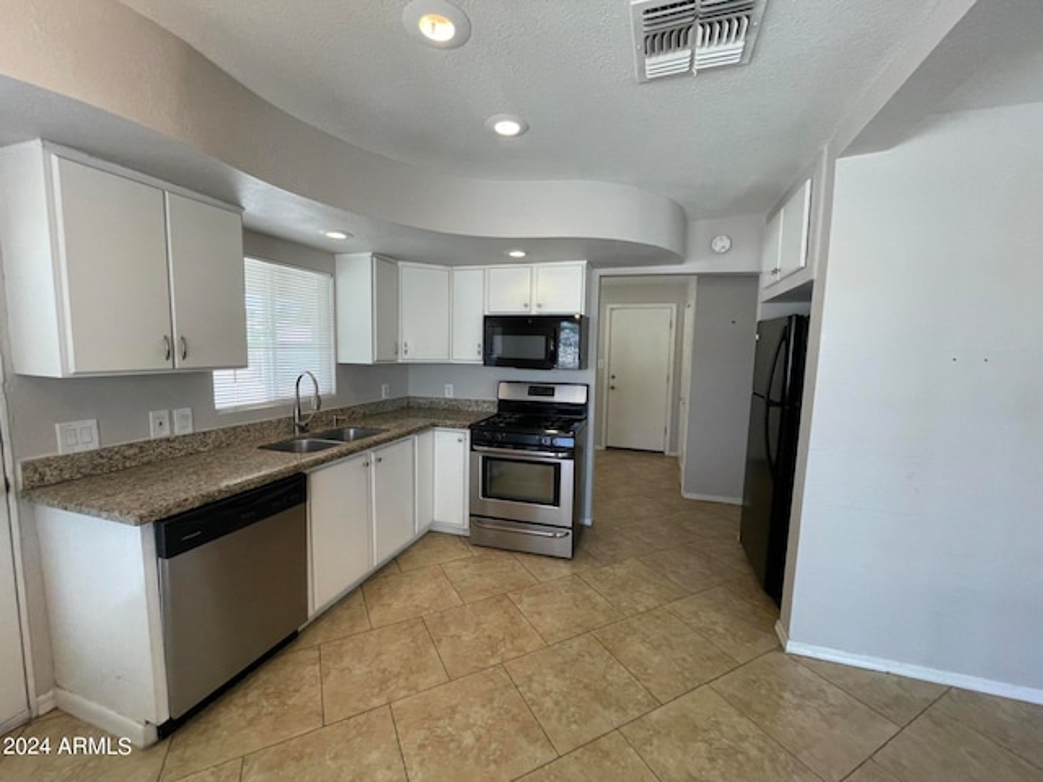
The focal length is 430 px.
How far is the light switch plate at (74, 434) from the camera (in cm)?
173.3
